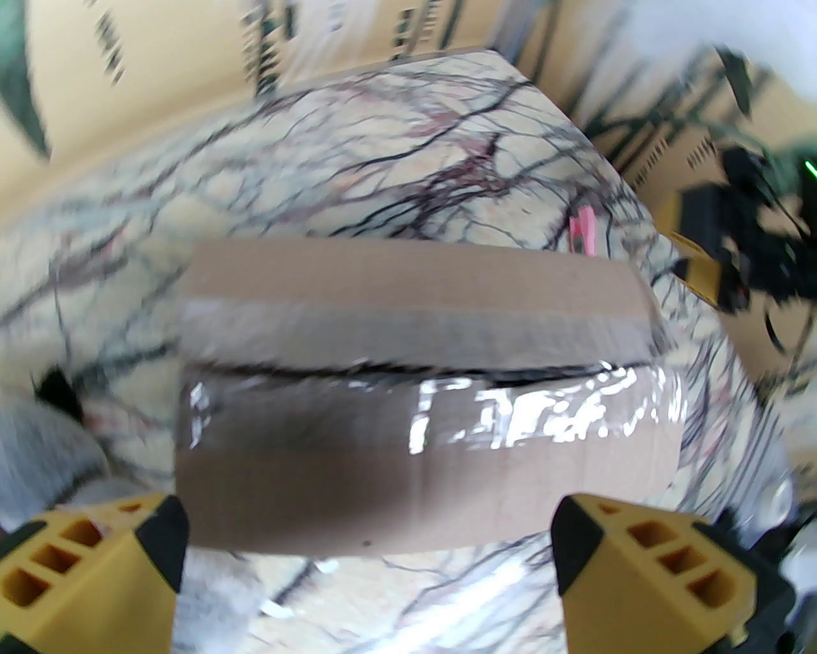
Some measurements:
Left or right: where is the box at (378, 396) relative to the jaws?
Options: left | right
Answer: right
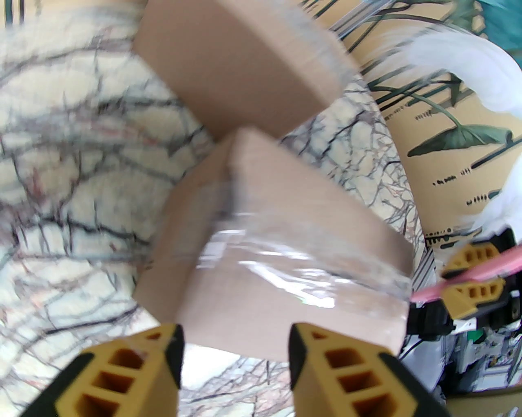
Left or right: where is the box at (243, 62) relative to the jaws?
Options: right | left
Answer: right
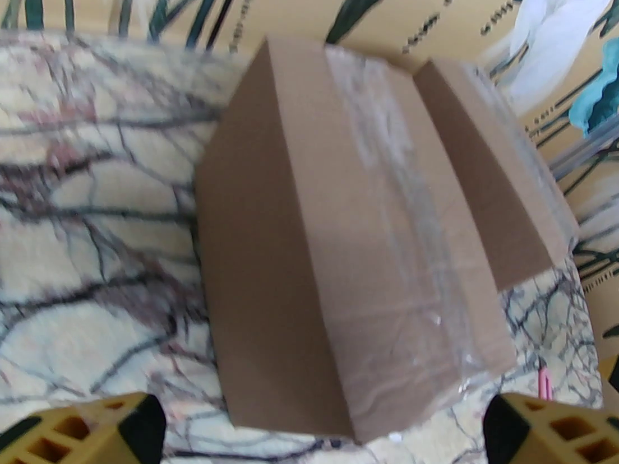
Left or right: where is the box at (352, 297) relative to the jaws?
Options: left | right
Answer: right
